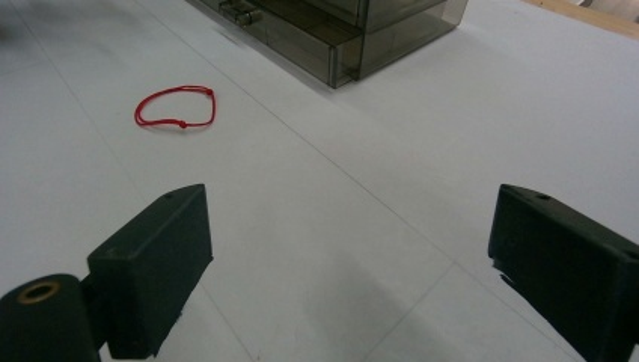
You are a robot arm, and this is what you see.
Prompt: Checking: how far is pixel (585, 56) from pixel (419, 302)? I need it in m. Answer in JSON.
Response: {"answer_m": 0.262}

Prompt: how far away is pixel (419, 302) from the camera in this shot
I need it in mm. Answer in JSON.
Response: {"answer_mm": 139}

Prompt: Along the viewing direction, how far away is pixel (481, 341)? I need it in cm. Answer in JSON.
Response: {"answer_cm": 13.0}

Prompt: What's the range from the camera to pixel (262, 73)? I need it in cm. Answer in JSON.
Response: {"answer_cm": 24.3}

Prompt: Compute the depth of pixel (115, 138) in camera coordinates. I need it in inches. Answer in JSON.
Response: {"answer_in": 7.8}

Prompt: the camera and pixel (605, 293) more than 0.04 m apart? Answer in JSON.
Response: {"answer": true}

